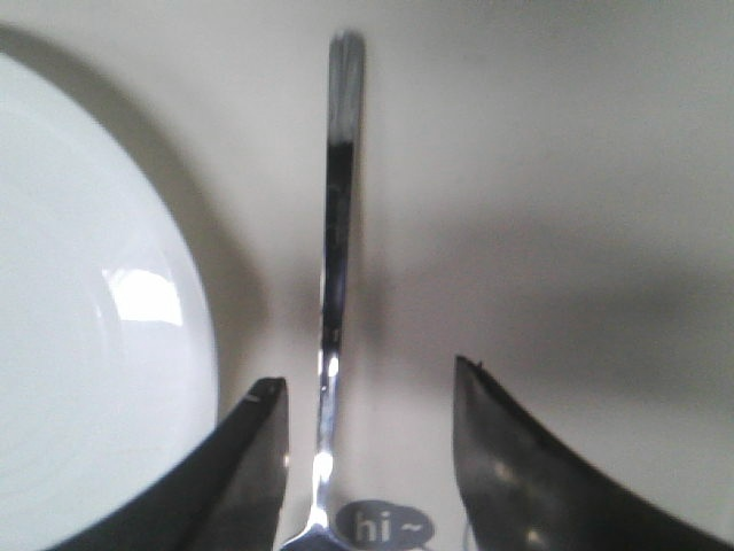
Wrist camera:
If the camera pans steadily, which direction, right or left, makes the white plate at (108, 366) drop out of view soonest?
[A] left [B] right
B
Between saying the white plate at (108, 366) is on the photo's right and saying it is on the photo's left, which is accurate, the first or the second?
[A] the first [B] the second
B
